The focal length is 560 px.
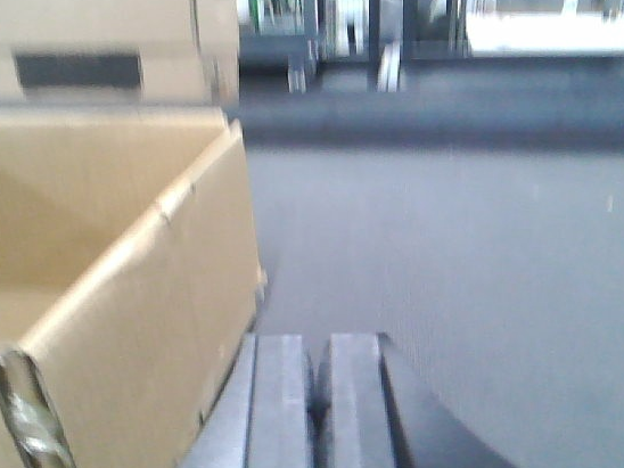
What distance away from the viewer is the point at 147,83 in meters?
1.11

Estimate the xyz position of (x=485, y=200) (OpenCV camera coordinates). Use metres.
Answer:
(0.237, -0.045, 0.773)

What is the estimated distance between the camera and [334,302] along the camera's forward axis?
57.5cm

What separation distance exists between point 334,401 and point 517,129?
91.9cm

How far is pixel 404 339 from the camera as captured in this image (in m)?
0.52

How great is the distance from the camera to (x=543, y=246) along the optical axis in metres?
0.66

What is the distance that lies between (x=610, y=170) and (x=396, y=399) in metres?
0.88

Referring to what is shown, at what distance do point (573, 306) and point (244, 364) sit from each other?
531 millimetres

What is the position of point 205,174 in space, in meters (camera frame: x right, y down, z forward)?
(-0.077, -0.043, 0.404)

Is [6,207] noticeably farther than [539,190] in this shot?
No

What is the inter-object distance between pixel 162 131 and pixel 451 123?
564mm

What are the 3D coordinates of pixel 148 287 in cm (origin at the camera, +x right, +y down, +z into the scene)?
(-9.1, 3.0, 31.6)

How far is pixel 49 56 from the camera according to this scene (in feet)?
3.59

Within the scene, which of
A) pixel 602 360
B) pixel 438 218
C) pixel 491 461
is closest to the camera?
pixel 491 461

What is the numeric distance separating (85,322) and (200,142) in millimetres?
284

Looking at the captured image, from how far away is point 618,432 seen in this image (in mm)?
420

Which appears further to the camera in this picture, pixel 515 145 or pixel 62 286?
pixel 515 145

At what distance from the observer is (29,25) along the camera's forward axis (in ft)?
3.51

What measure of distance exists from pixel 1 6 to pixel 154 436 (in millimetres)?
1032

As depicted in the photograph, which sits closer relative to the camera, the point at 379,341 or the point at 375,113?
the point at 379,341

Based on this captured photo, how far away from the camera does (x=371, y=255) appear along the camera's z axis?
655 mm

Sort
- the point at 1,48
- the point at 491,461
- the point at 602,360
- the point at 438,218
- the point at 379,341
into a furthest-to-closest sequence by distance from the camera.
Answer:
the point at 1,48 > the point at 438,218 > the point at 602,360 > the point at 379,341 > the point at 491,461

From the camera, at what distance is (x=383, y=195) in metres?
0.80
